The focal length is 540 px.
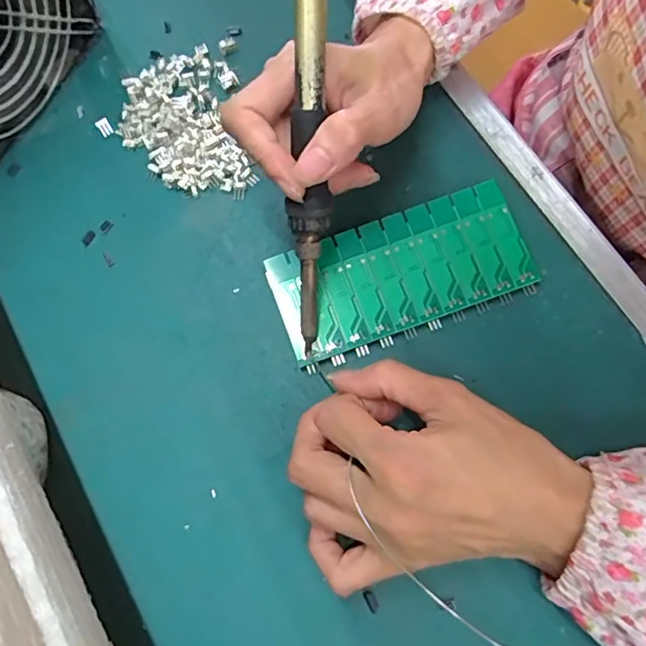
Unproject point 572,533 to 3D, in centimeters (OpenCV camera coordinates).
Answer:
(9.9, 8.3, 21.5)

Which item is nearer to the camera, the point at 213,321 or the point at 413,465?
the point at 413,465

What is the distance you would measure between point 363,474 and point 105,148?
263 mm

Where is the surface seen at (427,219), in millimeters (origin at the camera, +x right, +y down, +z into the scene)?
(58, -58, 303)

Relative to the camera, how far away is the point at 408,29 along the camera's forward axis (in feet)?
0.953

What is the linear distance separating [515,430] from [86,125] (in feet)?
1.031

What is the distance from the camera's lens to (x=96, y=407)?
0.946ft

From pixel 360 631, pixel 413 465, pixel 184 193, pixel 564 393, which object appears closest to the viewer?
pixel 413 465

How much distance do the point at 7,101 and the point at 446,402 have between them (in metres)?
0.312

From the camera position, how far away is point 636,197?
0.316 metres

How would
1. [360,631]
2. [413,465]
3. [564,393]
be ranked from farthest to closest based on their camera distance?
1. [564,393]
2. [360,631]
3. [413,465]

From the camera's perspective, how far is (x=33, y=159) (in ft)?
1.138

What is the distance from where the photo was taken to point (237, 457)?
0.283 meters

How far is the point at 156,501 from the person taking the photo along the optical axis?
0.274 meters

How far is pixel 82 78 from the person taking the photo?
1.192 ft

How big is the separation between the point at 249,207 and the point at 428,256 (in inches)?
4.37

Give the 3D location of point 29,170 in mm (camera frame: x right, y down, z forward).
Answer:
(-186, -97, 344)

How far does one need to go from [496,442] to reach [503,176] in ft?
0.562

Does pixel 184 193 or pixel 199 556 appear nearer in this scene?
pixel 199 556

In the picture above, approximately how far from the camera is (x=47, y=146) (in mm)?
351

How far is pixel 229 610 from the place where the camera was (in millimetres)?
256

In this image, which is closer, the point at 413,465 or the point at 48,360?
the point at 413,465

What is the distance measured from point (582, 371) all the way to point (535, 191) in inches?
4.22
